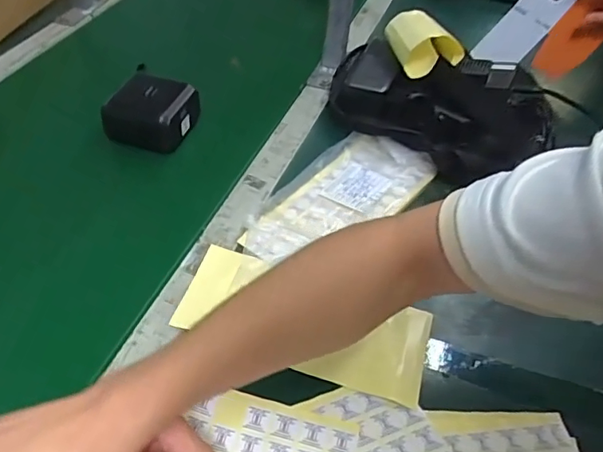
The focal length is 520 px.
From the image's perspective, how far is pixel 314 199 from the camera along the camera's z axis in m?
0.539

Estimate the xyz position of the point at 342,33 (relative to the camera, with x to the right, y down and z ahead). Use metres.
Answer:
(0.053, -0.259, 0.706)

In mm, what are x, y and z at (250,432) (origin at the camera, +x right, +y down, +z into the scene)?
(-38, 151, 378)

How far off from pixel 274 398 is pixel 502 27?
1.960 ft

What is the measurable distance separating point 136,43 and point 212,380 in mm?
770

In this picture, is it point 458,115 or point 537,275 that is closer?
point 537,275

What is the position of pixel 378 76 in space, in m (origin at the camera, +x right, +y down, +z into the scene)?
(0.088, -0.176, 0.625)

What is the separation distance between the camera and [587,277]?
293 millimetres

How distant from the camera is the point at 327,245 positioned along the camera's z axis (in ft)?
1.107

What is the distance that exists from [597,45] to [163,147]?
53.4 cm

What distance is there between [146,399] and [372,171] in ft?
1.246

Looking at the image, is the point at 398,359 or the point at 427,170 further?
the point at 427,170

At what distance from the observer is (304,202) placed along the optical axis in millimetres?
536

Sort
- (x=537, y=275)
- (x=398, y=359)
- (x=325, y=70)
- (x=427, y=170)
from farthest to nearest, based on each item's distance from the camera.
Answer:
(x=325, y=70) → (x=427, y=170) → (x=398, y=359) → (x=537, y=275)

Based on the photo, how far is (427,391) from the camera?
1.410 ft

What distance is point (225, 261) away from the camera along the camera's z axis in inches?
18.95

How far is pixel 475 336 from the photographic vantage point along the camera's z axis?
454 mm

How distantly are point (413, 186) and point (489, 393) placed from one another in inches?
8.64

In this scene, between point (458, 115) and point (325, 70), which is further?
point (325, 70)

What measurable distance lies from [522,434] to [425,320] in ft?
0.350

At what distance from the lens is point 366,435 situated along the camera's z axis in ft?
1.259

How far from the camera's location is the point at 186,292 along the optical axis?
0.460 metres

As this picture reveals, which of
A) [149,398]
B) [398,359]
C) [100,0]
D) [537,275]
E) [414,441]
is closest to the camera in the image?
[149,398]
